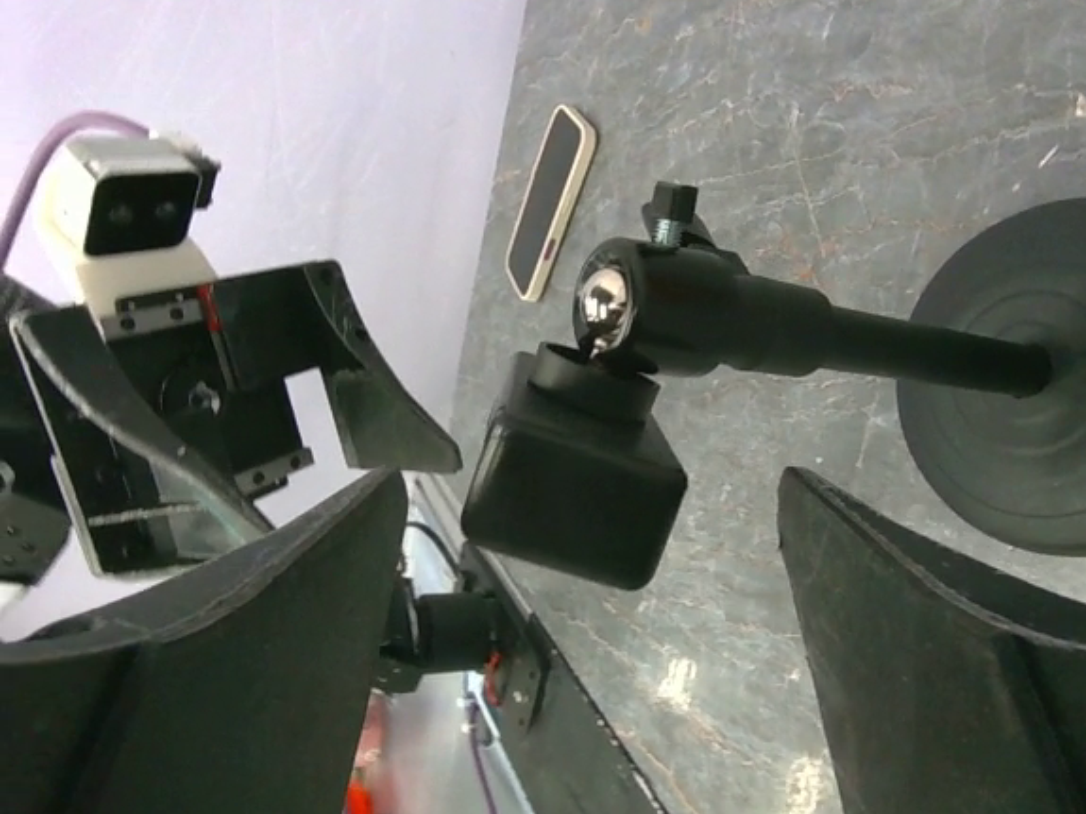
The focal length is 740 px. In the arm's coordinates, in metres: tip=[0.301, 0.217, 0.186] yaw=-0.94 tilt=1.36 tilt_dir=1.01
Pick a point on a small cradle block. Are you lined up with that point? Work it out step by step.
Small cradle block: at (569, 465)
Where the gripper would land if it went straight down: (1044, 514)
Gap right in the image ≈ 0.019 m (as if seen from straight overhead; perspective puts the point's pixel left of the landing spot)
Gap up in the image ≈ -0.001 m
Image right, in the arm's axes = (cos(yaw), sin(yaw)) = (cos(-0.94), sin(-0.94)) = (0.590, -0.808)
Image up, in the arm's axes = (-sin(yaw), cos(yaw)) = (0.808, 0.590)
Move = gap right × image right + gap up × image up = 0.019 × (0.590, -0.808) + (-0.001) × (0.808, 0.590) = (0.010, -0.016) m
Goal = tip + move = (0.301, 0.217) + (0.010, -0.016) = (0.311, 0.201) m
Distance to move = √(0.010² + (-0.016)²) = 0.019 m
Lined up (within 0.02 m)? 0.019 < 0.02, so yes
